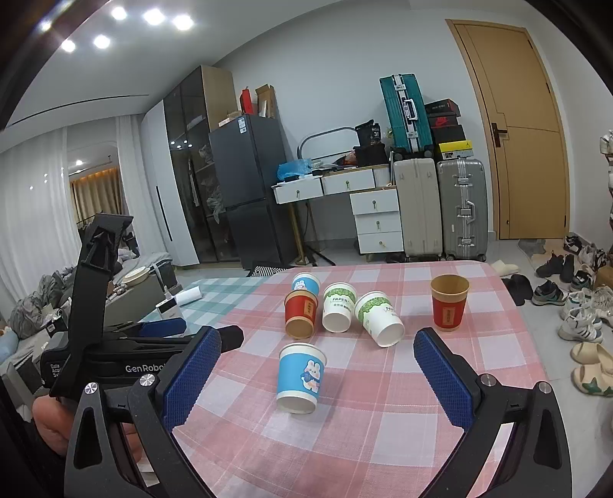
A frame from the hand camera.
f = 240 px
depth from camera for pixel x=287, y=191
I need it in m. Leave out the unit.
1.840
depth from camera for pixel x=424, y=144
I need it in m. Leave out the unit.
1.375
depth from camera for pixel x=141, y=280
I need it in m. Leave out the unit.
0.988
